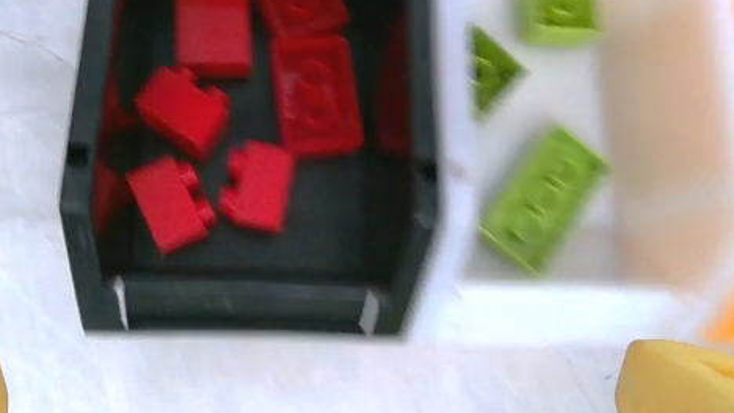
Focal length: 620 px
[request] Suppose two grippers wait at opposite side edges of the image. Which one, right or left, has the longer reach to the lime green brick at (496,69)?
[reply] left
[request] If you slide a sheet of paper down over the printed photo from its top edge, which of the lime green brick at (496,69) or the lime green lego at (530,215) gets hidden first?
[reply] the lime green brick
